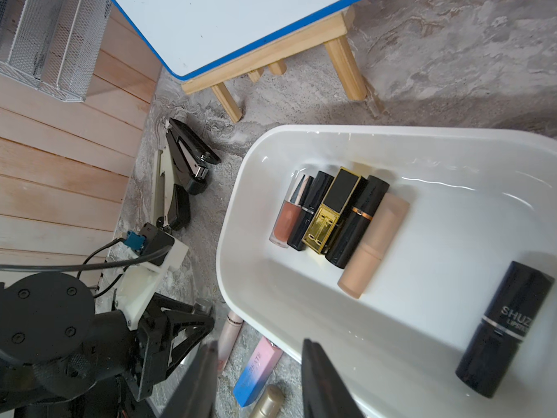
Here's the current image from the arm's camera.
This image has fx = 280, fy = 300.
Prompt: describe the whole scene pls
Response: A white tub on a grey marbled surface holds a row of cosmetic tubes, with a separate black one off to the right. More tubes lie outside the tub near the dark gripper fingers at the bottom edge, and a black robot arm is on the left. A small whiteboard on a wooden stand, a black stapler-like object and a metal mesh holder are toward the back, next to wood planks.

Prompt: How far away does the point at 493,117 sit from the point where this was shot in cm?
Response: 21.2

Prompt: Camera-to-point at 486,374 range in cm?
Response: 17.6

Prompt: how far apart the point at 344,196 and the point at 397,129
(in cm)
Response: 7.5

Prompt: farther from camera: the point at 397,129 than the point at 206,104?
Response: no

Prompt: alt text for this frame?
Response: Wrist-camera view of cosmetic tubes in a white tub, with a robot arm at left.

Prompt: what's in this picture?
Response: A white tub holding several lipsticks and similar cosmetic tubes sits on a grey marbled surface, with a robot arm and gripper beside it.

